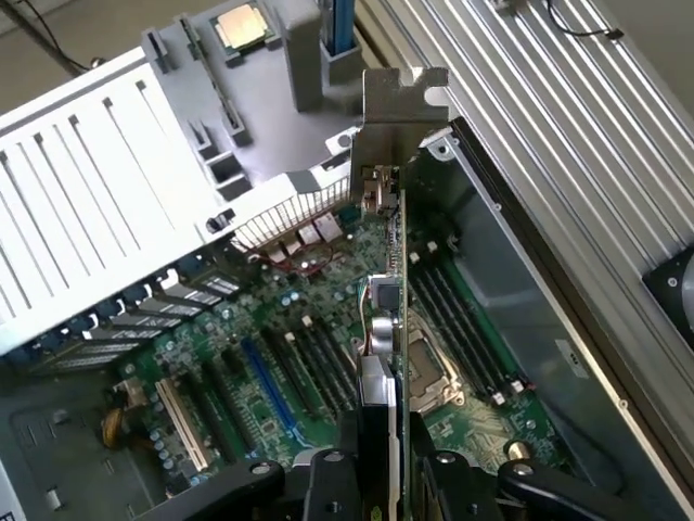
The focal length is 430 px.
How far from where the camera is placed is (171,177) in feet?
1.459

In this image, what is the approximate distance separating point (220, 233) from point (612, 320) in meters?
0.393

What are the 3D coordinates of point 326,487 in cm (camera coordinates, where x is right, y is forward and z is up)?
(-0.4, 8.5, -4.5)

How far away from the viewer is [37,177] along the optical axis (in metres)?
0.443

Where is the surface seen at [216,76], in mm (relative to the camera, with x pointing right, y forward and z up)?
(-138, 452, 201)

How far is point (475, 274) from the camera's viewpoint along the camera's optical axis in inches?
15.30

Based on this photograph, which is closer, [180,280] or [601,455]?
[180,280]

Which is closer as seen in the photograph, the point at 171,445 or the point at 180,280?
the point at 180,280

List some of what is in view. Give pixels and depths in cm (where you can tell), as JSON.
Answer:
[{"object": "gpu", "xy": [403, 109]}, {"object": "motherboard", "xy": [271, 358], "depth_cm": 39.5}]

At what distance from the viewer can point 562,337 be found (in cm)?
28.8

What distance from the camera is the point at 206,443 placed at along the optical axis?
37.9 cm

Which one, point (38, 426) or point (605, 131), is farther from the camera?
point (605, 131)

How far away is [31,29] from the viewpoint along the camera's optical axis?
0.540 metres

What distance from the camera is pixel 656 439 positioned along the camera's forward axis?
0.246m

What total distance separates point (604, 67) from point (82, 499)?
62.6cm

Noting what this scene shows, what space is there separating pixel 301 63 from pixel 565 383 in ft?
1.103

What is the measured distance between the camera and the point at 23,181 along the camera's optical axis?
0.442 m

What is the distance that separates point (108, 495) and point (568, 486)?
33.4 cm
